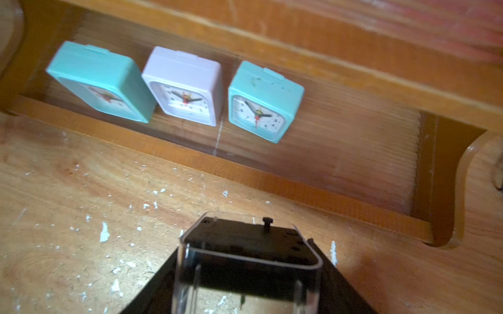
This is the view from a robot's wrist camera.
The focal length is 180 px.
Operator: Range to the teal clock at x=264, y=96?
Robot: About 14.6 cm from the camera.
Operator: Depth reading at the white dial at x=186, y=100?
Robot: The camera is 16.4 cm from the white dial at x=186, y=100.
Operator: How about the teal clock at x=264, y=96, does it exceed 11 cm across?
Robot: no
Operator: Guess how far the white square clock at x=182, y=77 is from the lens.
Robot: It's 14.5 cm away.
